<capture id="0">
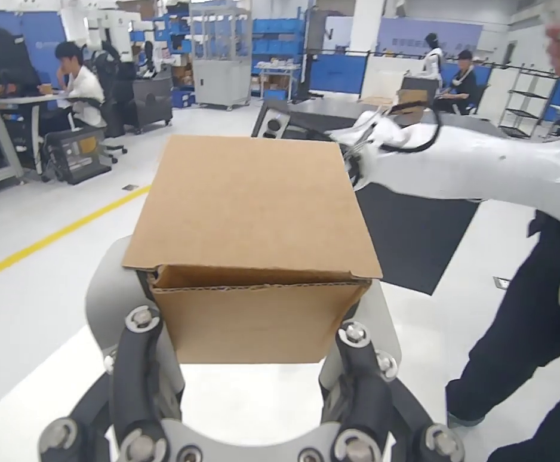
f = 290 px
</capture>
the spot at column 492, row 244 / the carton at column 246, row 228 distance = 2.61 metres.
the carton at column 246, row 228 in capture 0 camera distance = 0.10 metres.
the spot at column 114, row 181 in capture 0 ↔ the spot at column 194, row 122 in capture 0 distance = 2.51 metres.
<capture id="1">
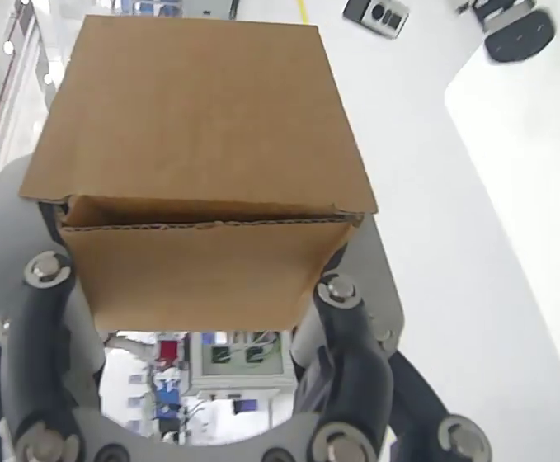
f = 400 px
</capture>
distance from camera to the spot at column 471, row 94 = 0.75 metres.
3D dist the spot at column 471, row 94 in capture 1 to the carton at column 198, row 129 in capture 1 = 0.78 metres.
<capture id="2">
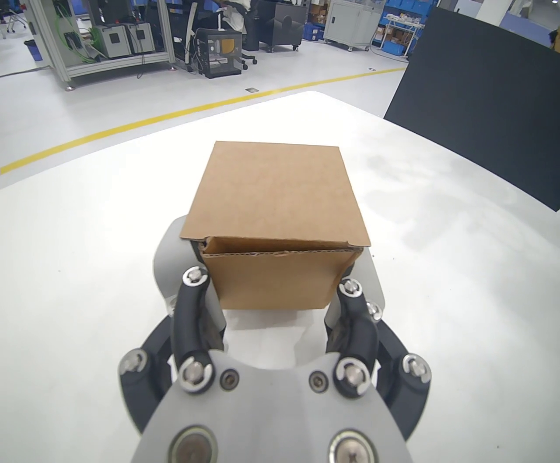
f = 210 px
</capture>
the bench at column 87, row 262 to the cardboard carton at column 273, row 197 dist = 0.18 metres.
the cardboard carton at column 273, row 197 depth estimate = 0.11 metres.
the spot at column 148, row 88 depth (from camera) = 1.95 metres.
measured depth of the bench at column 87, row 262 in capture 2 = 0.18 metres.
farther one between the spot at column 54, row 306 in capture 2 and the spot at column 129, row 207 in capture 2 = The spot at column 129, row 207 in capture 2.
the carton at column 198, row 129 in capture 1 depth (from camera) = 0.10 metres.
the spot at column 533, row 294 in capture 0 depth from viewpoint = 0.64 metres.
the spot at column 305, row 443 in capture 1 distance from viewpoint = 0.07 metres.
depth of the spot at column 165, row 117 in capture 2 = 1.61 metres.
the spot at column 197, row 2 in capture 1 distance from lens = 5.25 metres.
